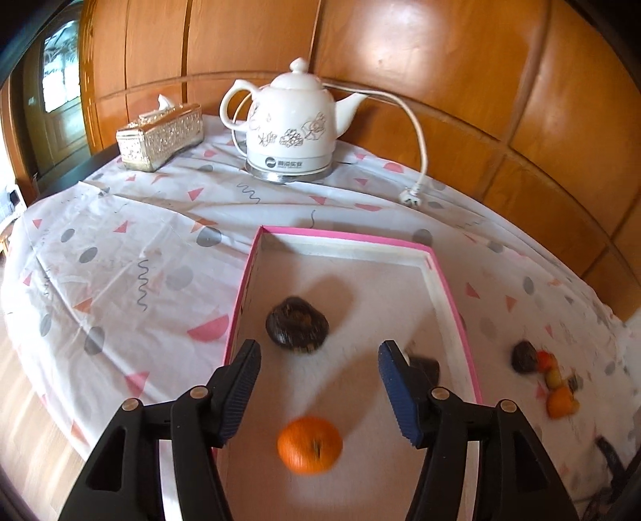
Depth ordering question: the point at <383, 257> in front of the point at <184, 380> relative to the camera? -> no
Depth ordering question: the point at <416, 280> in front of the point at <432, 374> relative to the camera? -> no
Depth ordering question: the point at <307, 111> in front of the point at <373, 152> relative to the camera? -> yes
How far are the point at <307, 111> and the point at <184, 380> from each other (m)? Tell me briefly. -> roughly 0.346 metres
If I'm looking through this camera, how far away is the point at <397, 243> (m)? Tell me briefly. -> 0.252 metres from the camera.
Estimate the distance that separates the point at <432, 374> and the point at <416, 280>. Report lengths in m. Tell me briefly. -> The distance is about 0.126 metres.
